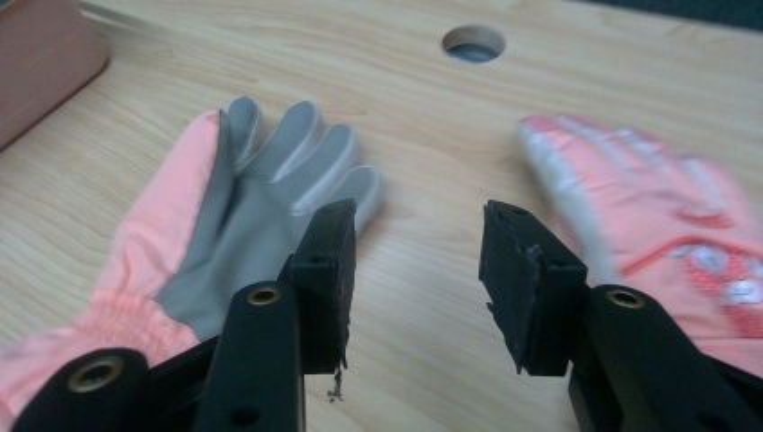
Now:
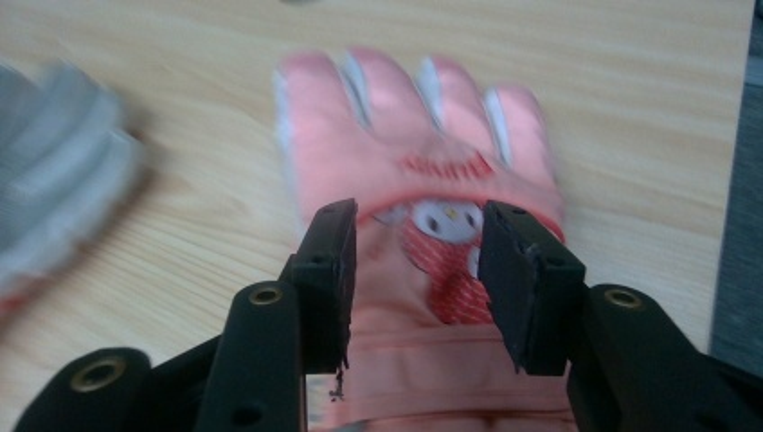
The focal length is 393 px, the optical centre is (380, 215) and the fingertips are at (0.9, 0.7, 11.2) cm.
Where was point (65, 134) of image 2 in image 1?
[323, 164]
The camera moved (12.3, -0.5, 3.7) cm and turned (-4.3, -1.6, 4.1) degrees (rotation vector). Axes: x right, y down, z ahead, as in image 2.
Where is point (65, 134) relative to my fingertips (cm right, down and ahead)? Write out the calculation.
Match in image 1: (323, 164)
Lens distortion: small
Without the rotation = (323, 164) rotated by (4.3, 1.6, -4.1) degrees = (329, 138)
Parallax in x = 329 − 65 = 264 px
Pixels from centre = 329 − 380 = -51 px
Depth = (focal length × move right − pixels from centre × move ahead) / parallax = (393 × 12.3 − (-51) × 3.7) / 264 = (4833.9 − (-188.7)) / 264 = 5022.6 / 264 = 19.0 cm
Right of the camera ≈ -15.4 cm
Down from the camera ≈ -4.0 cm
Offset = (right, down, depth) − fingertips = (-15.4, -4.0, 19.0) − (0.9, 0.7, 11.2) = (-16.3, -4.7, 7.8) cm
Between the fingers? no
